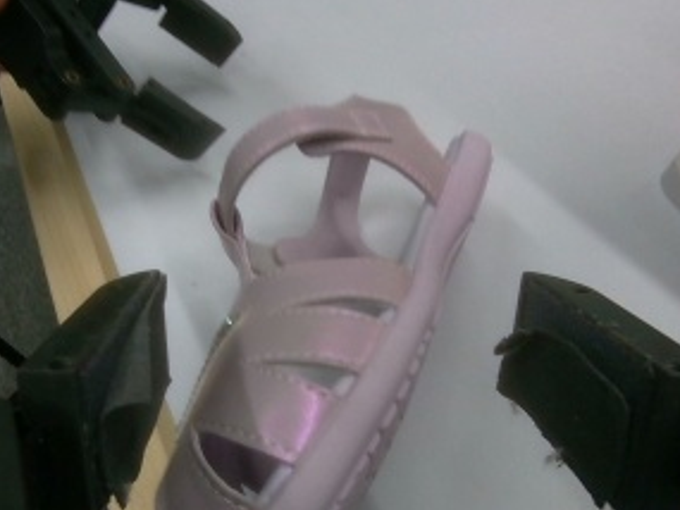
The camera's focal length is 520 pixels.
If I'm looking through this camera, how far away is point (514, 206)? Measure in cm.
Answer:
I'd say 24.2 centimetres.
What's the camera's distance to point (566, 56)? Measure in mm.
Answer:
I'd say 334 millimetres.
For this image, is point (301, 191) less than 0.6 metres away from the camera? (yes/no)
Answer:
Yes.
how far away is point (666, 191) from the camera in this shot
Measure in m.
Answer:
I'd say 0.250 metres.
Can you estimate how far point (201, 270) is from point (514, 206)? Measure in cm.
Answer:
approx 14.1 centimetres
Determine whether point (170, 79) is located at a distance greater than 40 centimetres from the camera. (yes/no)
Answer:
No.
